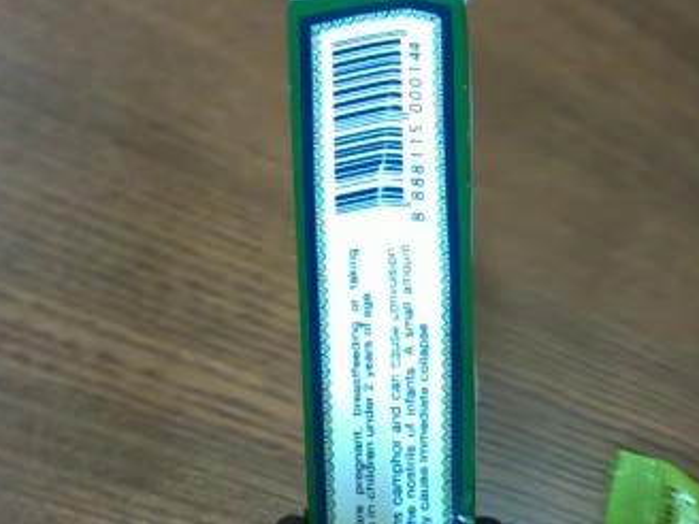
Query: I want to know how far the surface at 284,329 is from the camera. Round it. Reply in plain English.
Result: Maybe 0.17 m.
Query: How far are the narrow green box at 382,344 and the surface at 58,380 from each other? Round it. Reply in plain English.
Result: They're about 0.10 m apart.
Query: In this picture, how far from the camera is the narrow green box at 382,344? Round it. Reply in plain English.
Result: About 0.08 m.
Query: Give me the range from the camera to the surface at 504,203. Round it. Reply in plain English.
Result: 0.19 m.
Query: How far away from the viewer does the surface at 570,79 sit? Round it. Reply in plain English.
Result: 0.20 m, roughly.
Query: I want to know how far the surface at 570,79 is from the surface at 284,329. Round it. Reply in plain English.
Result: Around 0.11 m.
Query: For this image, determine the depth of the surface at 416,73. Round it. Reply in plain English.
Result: Its depth is about 0.08 m.
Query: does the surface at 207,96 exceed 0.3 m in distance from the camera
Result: No.
